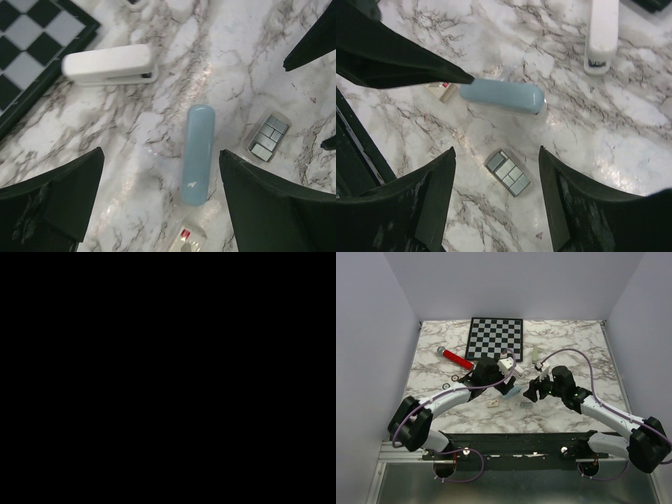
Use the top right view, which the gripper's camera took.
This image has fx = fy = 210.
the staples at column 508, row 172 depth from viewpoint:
0.252 meters
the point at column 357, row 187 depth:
0.318 meters
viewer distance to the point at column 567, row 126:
0.248 meters
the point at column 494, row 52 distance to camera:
0.289 meters
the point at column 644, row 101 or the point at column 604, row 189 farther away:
the point at column 644, row 101
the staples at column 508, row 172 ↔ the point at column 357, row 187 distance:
0.246 meters
